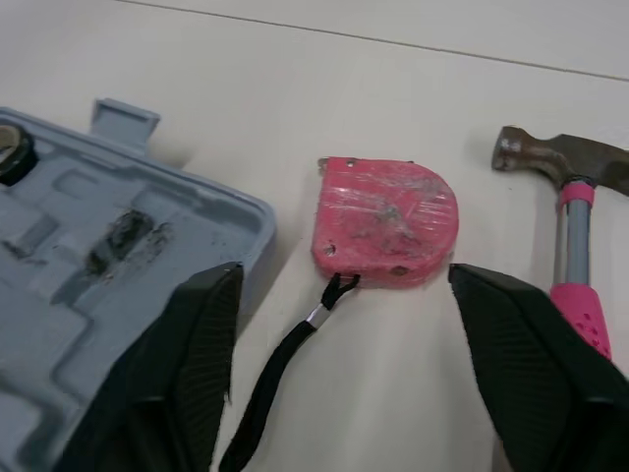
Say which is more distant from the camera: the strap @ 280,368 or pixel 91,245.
pixel 91,245
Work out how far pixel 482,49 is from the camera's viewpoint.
23.2 centimetres
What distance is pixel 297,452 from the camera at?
12.0 centimetres
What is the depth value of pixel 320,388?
13.0 centimetres
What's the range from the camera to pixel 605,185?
16.3 centimetres
